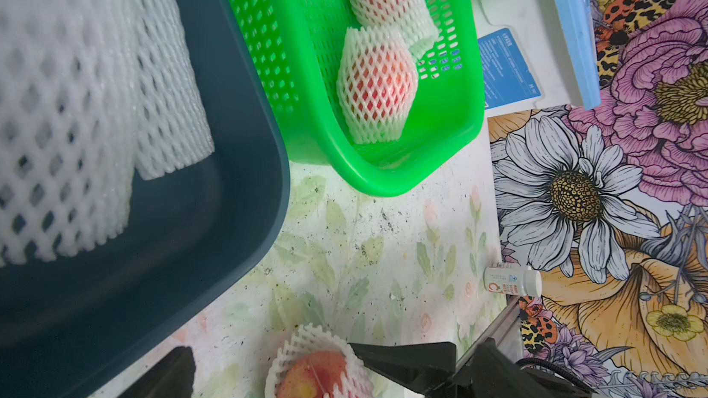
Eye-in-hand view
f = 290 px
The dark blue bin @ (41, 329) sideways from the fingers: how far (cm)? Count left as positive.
13.4
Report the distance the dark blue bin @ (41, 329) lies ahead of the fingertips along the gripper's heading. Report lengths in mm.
29
